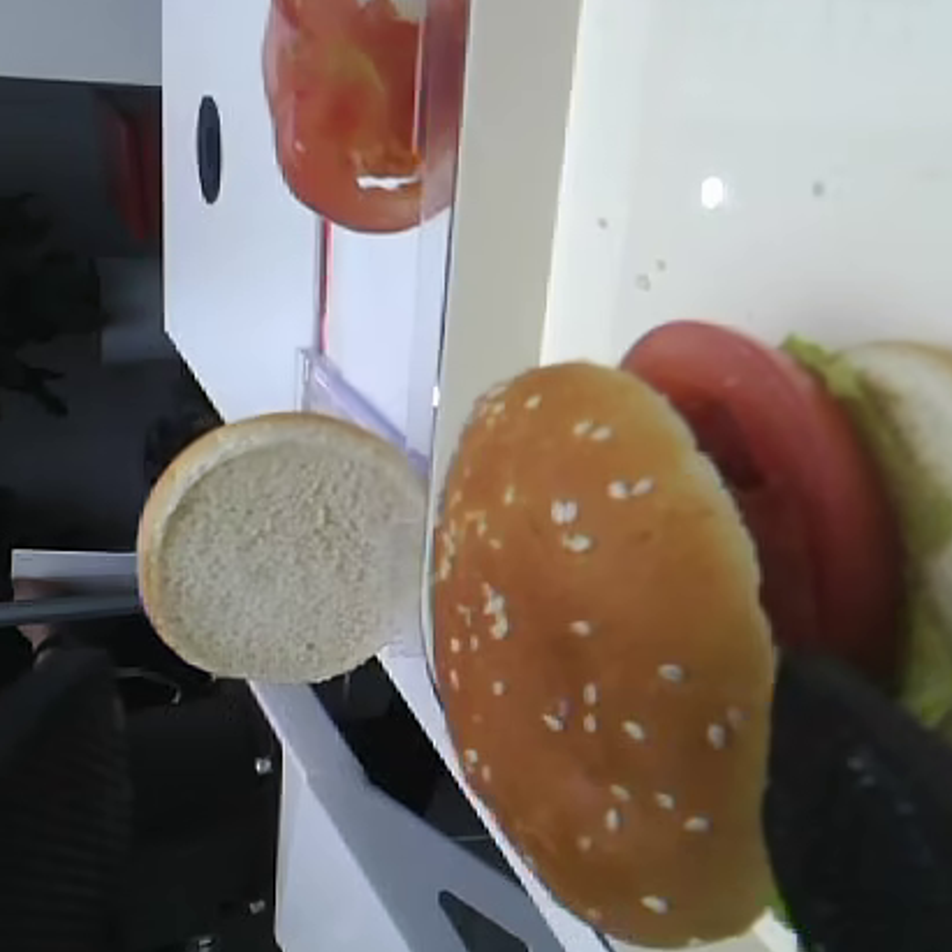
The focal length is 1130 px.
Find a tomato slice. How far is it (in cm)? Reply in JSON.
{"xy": [765, 485], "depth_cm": 15.7}
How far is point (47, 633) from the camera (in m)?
1.62
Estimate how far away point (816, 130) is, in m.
0.19
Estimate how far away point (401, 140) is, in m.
0.29
